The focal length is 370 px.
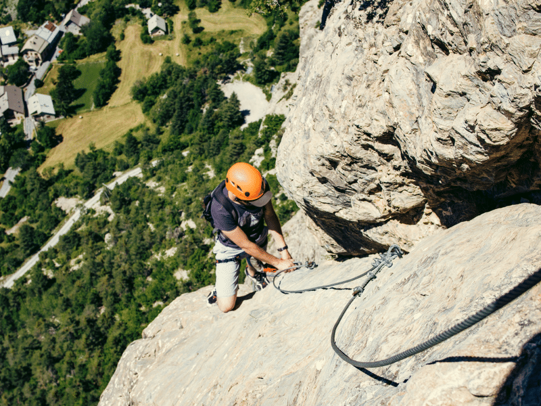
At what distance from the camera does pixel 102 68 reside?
71.1 metres

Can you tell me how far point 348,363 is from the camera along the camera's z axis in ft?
13.3

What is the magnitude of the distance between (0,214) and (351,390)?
66080mm

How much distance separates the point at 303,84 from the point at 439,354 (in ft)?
23.4

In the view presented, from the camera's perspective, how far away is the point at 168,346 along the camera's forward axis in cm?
923

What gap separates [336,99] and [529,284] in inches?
201

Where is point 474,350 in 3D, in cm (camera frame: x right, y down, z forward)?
(174, 126, 309)

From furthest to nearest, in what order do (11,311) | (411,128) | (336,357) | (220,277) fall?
(11,311)
(220,277)
(411,128)
(336,357)

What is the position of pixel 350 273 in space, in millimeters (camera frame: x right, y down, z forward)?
(1574, 1371, 7169)

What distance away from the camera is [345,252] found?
9901 millimetres

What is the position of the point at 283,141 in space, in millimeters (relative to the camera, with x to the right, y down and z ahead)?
(315, -1510, 9065)

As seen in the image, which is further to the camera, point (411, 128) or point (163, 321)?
point (163, 321)

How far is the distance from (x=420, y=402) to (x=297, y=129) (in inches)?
248

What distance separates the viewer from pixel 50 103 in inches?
2595

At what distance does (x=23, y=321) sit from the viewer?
4500cm

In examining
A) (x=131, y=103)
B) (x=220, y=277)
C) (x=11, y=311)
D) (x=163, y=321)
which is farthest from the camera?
(x=131, y=103)

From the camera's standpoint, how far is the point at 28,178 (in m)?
56.6

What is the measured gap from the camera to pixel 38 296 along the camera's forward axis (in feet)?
148

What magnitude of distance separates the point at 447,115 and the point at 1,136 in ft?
251

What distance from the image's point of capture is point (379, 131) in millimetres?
6155

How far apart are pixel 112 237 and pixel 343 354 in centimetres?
4719

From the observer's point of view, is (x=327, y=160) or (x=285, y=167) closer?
(x=327, y=160)

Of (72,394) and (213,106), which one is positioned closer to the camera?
(72,394)
